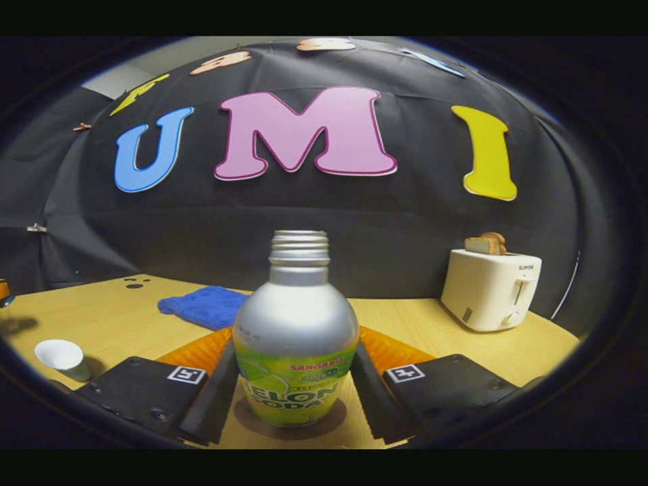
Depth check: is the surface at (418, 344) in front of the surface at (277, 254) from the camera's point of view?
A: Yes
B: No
B

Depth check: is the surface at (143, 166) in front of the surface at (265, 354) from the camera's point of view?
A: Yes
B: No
B

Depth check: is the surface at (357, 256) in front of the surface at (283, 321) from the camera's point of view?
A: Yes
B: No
B

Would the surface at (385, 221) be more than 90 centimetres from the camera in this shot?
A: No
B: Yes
A

